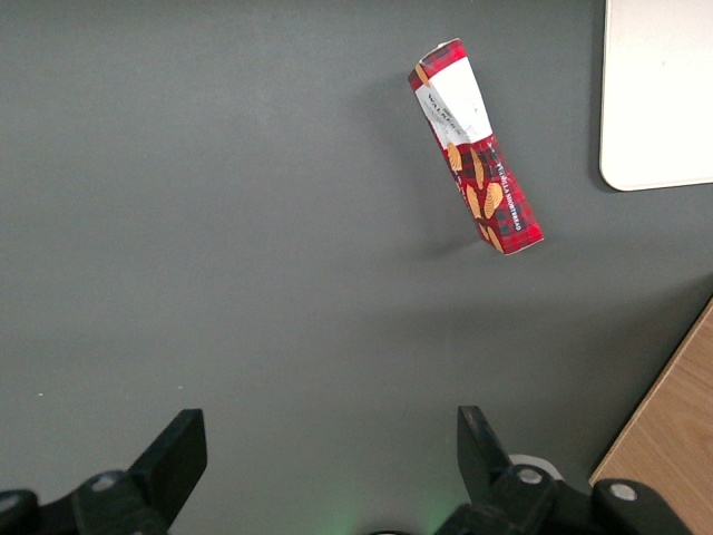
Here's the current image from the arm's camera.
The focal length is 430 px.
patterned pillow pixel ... No patterned pillow in this image
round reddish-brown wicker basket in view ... No
pixel of the box ... <478, 145>
real distance the spot at pixel <448, 402> to the spot at pixel <236, 468> (cm) ... 33.4
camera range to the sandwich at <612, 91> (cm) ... No sandwich visible
the tray at <657, 95> depth (from camera) (cm) ... 48.1
